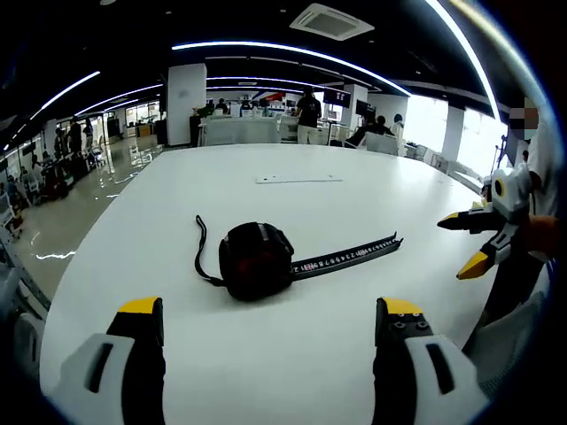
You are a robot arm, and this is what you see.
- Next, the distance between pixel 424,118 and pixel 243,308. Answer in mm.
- 6782 mm
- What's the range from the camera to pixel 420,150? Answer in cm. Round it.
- 387 cm
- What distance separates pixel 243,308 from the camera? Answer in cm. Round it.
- 20 cm
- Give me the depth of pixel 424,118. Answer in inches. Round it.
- 155 in
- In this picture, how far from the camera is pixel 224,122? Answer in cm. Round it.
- 102 cm
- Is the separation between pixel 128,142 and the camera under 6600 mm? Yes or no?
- yes
